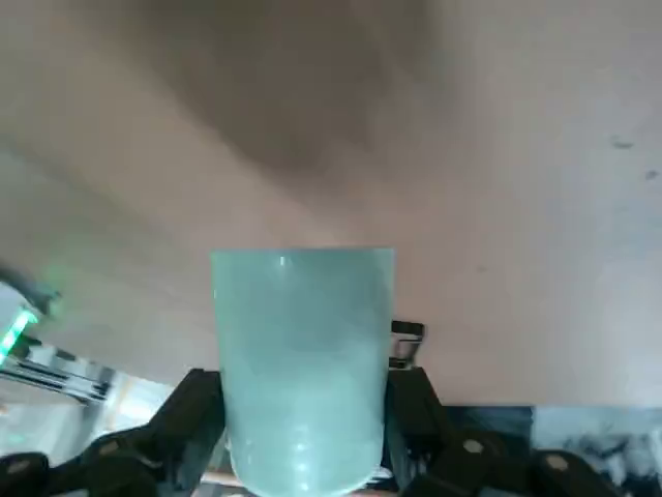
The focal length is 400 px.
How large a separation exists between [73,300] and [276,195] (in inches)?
15.72

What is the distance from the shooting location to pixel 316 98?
0.212 meters

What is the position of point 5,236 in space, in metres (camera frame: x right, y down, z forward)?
(-0.324, -0.016, 0.391)

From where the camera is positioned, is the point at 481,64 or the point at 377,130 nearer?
the point at 481,64

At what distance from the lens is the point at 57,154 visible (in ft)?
0.907

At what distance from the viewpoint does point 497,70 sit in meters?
0.187

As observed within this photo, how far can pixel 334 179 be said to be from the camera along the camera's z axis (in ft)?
0.867

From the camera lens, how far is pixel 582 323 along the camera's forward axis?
1.300 ft

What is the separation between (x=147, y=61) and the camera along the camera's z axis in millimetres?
205

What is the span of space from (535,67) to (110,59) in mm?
212

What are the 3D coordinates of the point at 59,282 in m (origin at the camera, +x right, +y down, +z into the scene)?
(-0.328, 0.035, 0.474)

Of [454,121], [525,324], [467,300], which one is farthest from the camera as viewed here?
[525,324]

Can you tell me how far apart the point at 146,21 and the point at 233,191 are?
0.120 metres

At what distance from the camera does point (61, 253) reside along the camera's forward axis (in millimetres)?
407

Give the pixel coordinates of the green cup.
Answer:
(302, 362)

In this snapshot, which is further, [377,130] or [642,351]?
[642,351]

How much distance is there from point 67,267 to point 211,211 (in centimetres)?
23.7

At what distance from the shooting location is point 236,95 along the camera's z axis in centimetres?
21.7
